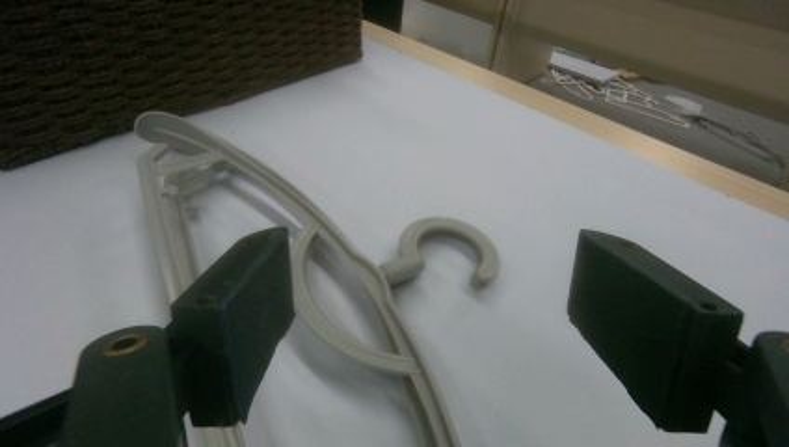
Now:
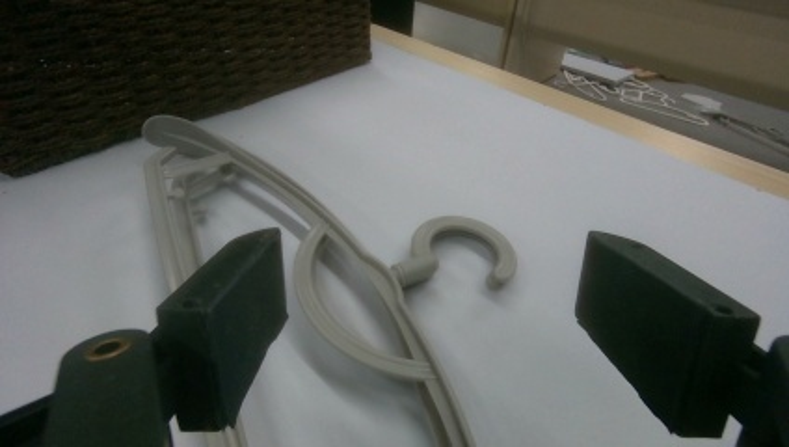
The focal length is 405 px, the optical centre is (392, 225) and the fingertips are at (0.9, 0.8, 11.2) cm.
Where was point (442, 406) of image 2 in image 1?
[426, 399]
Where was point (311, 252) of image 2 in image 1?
[303, 250]
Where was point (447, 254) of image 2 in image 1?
[433, 253]
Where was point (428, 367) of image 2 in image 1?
[414, 362]
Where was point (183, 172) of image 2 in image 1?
[176, 169]
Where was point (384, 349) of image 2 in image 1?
[371, 344]
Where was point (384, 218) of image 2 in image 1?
[373, 218]
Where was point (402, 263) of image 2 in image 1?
[390, 262]
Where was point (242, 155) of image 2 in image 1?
[235, 153]
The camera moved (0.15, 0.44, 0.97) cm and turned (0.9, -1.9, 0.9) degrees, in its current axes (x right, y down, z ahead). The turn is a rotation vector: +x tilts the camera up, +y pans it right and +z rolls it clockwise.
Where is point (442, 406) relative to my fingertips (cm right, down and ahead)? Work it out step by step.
In image 1: (426, 399)
Lens distortion: small
Without the rotation = (426, 399) rotated by (-0.9, 1.9, -0.9) degrees = (443, 407)
Disparity in x = 443 - 442 = 1 px, too small to triangulate
Depth by eye ~ 18.0 cm
Right of the camera = (x - centre x) * depth / focal length = (442 - 392) * 18.0 / 405 = 2.2 cm
Down from the camera = (y - centre y) * depth / focal length = (406 - 225) * 18.0 / 405 = 8.0 cm
From the fingertips = (right, down, depth) - fingertips = (2.2, 8.0, 18.0) - (0.9, 0.8, 11.2) = (1.3, 7.2, 6.8) cm
Between the fingers? no
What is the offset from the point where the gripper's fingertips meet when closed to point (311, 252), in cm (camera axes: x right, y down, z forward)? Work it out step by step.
In image 1: (303, 250)
Lens distortion: small
Without the rotation = (303, 250) rotated by (-0.9, 1.9, -0.9) degrees = (317, 257)
Disparity in x = 317 - 311 = 6 px, too small to triangulate
Depth by eye ~ 24.4 cm
Right of the camera = (x - centre x) * depth / focal length = (311 - 392) * 24.4 / 405 = -4.9 cm
Down from the camera = (y - centre y) * depth / focal length = (252 - 225) * 24.4 / 405 = 1.6 cm
From the fingertips = (right, down, depth) - fingertips = (-4.9, 1.6, 24.4) - (0.9, 0.8, 11.2) = (-5.8, 0.8, 13.2) cm
Between the fingers? no
